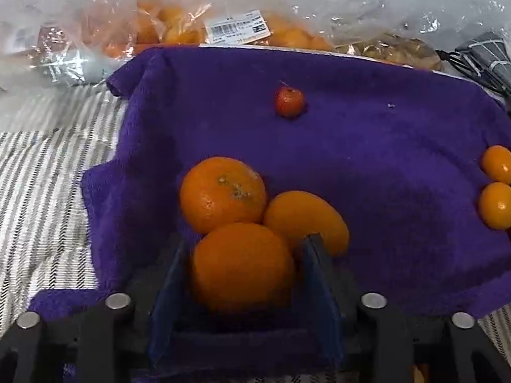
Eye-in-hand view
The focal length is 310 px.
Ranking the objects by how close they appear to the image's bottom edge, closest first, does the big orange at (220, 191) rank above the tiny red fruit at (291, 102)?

yes

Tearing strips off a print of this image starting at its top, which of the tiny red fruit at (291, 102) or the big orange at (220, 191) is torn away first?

the tiny red fruit

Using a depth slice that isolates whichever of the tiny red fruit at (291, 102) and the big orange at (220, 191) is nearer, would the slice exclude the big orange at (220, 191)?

no

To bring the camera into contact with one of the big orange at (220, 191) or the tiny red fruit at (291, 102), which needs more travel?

the tiny red fruit

